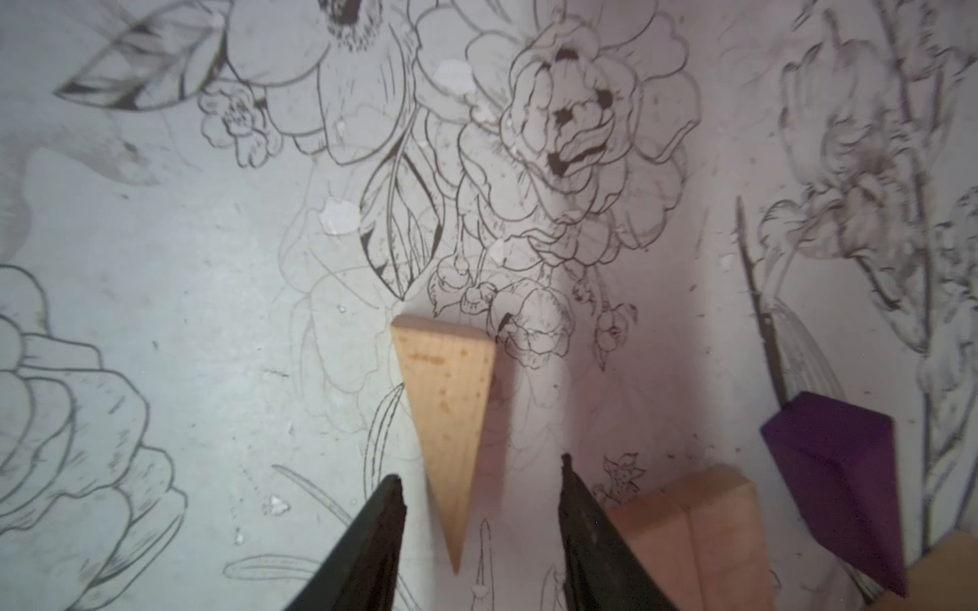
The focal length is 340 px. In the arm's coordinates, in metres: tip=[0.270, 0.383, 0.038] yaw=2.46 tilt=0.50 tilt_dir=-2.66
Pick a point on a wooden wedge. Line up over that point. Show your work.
Wooden wedge: pixel (451, 403)
Where the gripper would land: (483, 495)
Gap right in the picture ≈ -0.009 m
Gap up in the picture ≈ 0.026 m
Picture right, in the arm's axes = (cos(yaw), sin(yaw)) = (cos(2.46), sin(2.46)) = (-0.777, 0.630)
Picture up, in the arm's axes = (-sin(yaw), cos(yaw)) = (-0.630, -0.777)
Move = gap right × picture right + gap up × picture up = -0.009 × (-0.777, 0.630) + 0.026 × (-0.630, -0.777) = (-0.009, -0.026) m
Goal = tip + move = (0.270, 0.383) + (-0.009, -0.026) = (0.261, 0.357) m
Length of the move = √((-0.009)² + (-0.026)²) = 0.028 m
Lined up before the move (within 0.02 m)? 0.028 ≥ 0.02, so no
